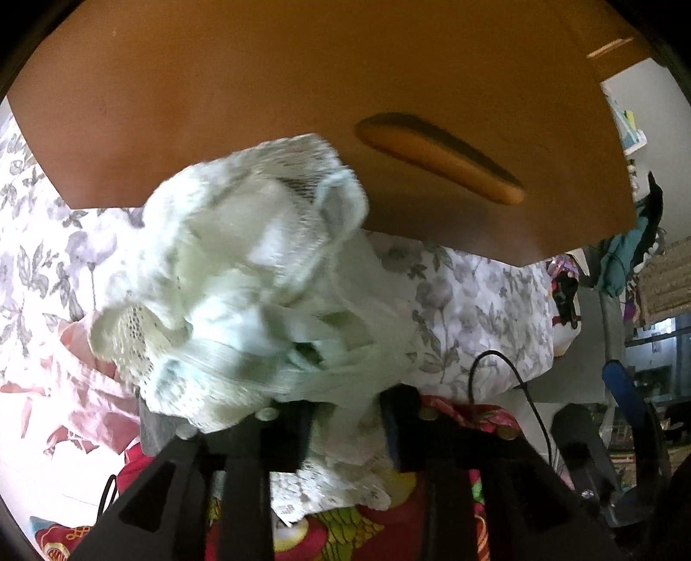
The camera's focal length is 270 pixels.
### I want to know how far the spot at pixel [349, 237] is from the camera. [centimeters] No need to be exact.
10 cm

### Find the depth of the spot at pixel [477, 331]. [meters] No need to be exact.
0.36 m

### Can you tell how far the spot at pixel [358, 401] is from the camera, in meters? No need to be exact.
0.09 m

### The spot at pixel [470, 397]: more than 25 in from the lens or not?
no

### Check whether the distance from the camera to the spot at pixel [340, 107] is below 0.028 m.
no

